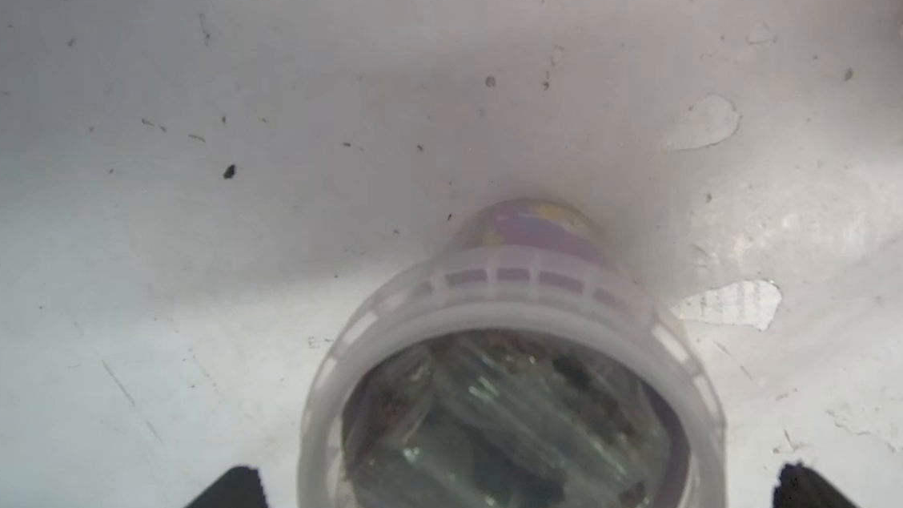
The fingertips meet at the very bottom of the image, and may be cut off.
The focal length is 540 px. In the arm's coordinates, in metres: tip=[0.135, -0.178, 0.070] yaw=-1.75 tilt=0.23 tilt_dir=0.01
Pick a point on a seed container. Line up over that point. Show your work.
Seed container: at (511, 450)
Spot straight below the gripper: (526, 498)
Error right in the picture ~ -0.002 m
Error up in the picture ~ 0.013 m
Picture right, in the arm's axes = (cos(yaw), sin(yaw)) = (cos(-1.75), sin(-1.75)) = (-0.178, -0.984)
Picture up, in the arm's axes = (-sin(yaw), cos(yaw)) = (0.984, -0.178)
Move = error right * picture right + error up * picture up = -0.002 * (-0.178, -0.984) + 0.013 * (0.984, -0.178) = (0.013, 0.000) m
New position = tip + move = (0.135, -0.178) + (0.013, 0.000) = (0.148, -0.178) m
Distance to move = sqrt(0.013**2 + 0.000**2) = 0.013 m
Lined up before moving (within 0.02 m)? 0.013 < 0.02, so yes
